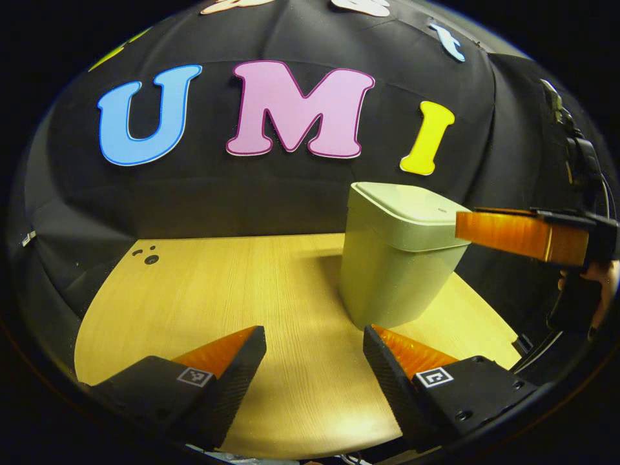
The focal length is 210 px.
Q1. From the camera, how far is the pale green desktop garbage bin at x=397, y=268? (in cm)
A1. Approximately 26.2 centimeters.

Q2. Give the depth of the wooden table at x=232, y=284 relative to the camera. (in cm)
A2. It's 44.8 centimeters away.

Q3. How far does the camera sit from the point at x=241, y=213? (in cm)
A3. 57.1 centimeters, roughly.

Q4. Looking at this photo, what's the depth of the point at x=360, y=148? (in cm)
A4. I'd estimate 50.7 centimeters.

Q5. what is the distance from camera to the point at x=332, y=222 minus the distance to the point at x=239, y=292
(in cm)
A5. Roughly 22.5 centimeters farther from the camera.

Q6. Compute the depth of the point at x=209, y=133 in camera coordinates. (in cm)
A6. Close to 39.8 centimeters.

